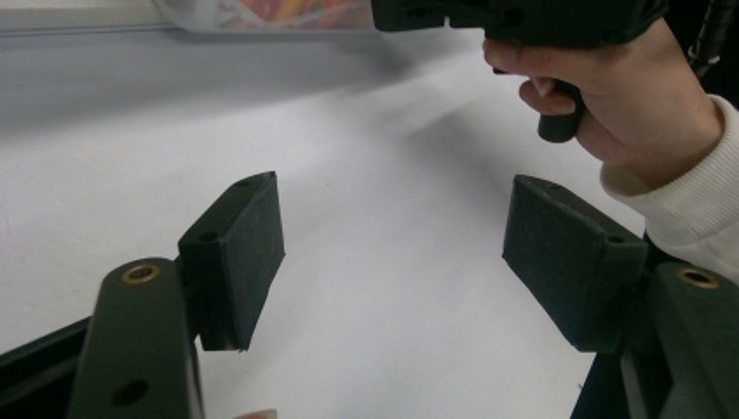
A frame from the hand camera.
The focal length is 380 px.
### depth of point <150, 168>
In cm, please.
roughly 15.7 centimetres

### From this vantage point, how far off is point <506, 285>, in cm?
roughly 23.6 centimetres

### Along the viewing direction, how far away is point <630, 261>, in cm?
roughly 7.4 centimetres

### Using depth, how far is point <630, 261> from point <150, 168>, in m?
roughly 0.167 metres

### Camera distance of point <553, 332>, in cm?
roughly 23.8 centimetres

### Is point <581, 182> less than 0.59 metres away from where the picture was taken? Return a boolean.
true

